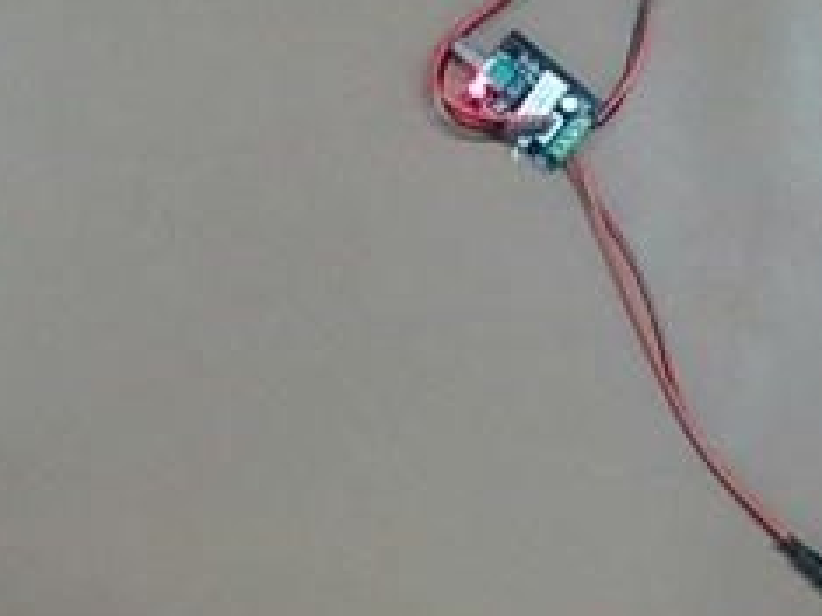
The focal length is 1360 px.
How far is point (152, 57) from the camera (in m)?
0.554
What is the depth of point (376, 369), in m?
0.578
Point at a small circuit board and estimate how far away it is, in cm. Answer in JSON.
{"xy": [522, 85], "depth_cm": 54.9}
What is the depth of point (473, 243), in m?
0.570
